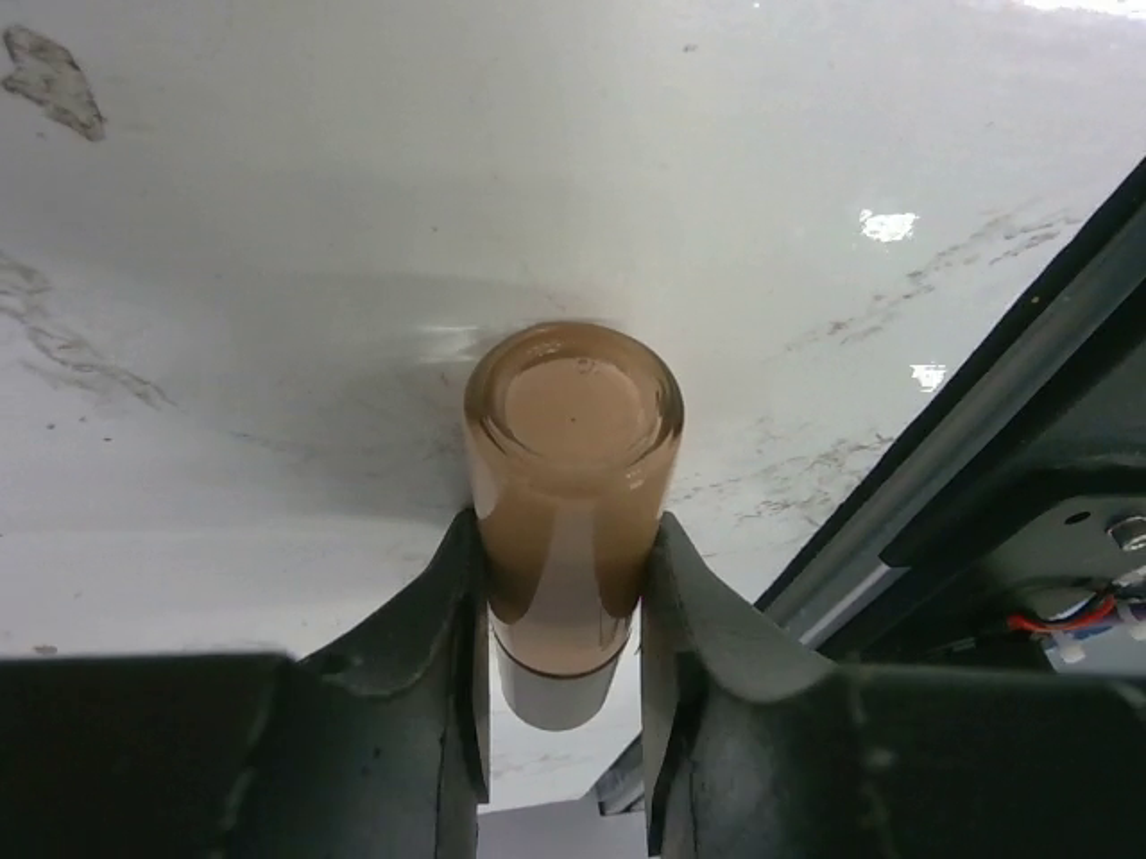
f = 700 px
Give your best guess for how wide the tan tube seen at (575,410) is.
roughly 2.8 cm

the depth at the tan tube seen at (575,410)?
It's 9.9 cm away.

